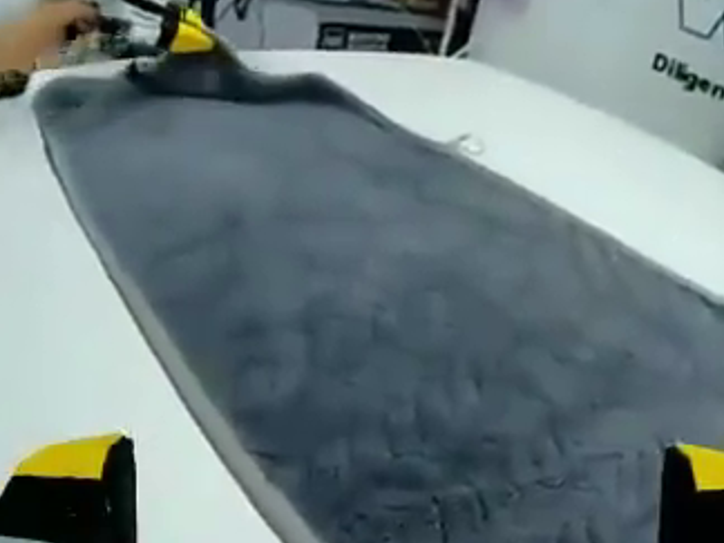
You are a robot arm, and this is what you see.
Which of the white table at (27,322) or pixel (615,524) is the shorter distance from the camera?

pixel (615,524)

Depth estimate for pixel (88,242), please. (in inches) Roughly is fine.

10 in

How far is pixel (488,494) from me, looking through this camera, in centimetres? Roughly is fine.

16 cm

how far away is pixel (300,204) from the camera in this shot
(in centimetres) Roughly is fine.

32 cm

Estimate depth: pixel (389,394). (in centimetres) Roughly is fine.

20 cm

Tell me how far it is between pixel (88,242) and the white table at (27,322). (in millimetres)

73 mm

